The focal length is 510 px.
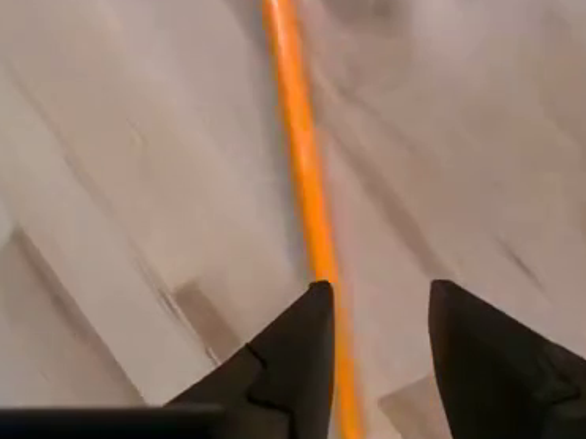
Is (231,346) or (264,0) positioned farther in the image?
(231,346)

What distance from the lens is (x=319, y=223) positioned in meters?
0.144

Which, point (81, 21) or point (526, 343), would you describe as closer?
point (526, 343)

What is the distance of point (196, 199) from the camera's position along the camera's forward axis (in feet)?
0.538

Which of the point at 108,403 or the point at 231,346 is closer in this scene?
the point at 231,346

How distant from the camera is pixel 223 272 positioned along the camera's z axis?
0.167m

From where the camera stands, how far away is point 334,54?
13.1 centimetres

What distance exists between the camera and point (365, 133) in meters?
0.133

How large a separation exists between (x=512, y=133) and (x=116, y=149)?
123 mm

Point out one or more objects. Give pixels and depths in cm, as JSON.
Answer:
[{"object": "pencil", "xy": [302, 199], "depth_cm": 14.4}]

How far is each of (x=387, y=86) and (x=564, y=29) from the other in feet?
0.137

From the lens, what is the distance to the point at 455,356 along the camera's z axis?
0.086 meters

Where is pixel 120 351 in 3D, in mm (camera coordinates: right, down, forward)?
(-64, 50, 200)

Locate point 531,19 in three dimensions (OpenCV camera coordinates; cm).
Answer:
(5.3, -4.4, 10.9)

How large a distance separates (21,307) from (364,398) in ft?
0.485

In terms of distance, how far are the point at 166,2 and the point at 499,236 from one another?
113 mm

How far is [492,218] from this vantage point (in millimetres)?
124

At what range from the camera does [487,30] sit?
11.3 cm
